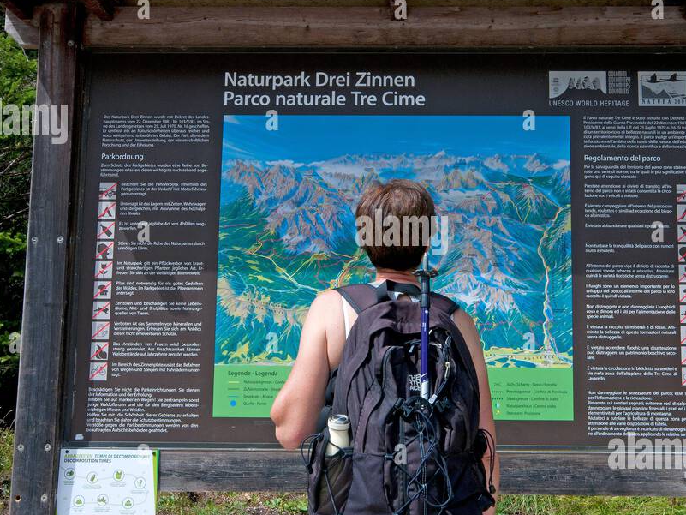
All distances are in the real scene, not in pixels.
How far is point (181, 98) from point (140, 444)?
5.35ft

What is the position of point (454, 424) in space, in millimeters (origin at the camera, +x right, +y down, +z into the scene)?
(341, 511, 2071)

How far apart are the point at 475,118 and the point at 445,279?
2.57 feet

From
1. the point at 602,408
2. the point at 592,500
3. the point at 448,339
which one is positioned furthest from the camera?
the point at 592,500

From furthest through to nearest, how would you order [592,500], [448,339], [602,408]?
[592,500] > [602,408] > [448,339]

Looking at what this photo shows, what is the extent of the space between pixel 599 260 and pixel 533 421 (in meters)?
0.80

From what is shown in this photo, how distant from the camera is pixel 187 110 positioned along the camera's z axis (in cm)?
339

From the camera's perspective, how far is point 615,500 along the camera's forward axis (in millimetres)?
5397

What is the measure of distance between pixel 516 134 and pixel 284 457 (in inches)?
72.9

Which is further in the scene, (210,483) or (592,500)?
(592,500)

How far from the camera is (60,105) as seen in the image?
3.35 meters

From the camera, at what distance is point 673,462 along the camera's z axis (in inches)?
116

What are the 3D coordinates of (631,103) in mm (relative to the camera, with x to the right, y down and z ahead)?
(1363, -728, 3163)

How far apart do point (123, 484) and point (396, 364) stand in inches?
66.3

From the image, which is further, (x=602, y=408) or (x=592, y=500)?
(x=592, y=500)

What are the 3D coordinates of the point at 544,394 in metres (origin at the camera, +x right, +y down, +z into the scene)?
(0.92, 0.63, 3.06)

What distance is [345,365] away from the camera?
221 cm

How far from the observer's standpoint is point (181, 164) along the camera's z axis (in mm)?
3352

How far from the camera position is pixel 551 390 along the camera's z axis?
10.0ft

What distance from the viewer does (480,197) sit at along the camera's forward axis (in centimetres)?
326

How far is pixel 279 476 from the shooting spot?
3.14m

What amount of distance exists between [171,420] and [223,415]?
237 millimetres
